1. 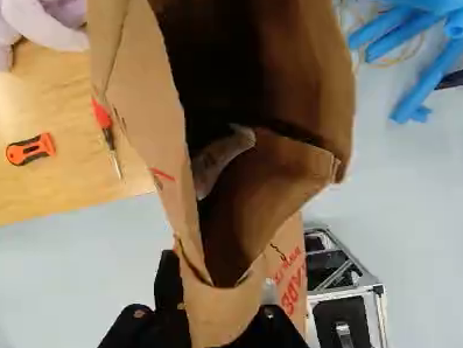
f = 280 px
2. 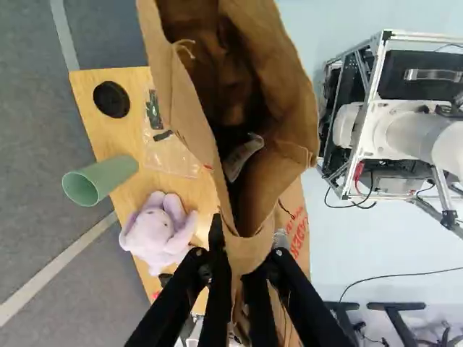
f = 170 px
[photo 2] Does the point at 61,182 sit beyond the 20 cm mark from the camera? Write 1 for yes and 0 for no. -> 1
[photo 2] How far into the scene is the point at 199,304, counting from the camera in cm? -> 81 cm.
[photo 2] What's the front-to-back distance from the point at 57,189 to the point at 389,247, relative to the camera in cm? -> 98 cm.
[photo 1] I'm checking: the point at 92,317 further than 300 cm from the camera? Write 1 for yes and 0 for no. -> 0
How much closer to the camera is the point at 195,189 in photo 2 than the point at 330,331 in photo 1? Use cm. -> 22 cm.
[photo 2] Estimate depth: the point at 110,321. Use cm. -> 63 cm.
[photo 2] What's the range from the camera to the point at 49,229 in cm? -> 43 cm.
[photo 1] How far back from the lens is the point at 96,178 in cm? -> 56 cm.
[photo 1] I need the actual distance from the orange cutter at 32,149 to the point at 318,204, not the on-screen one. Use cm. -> 110 cm.
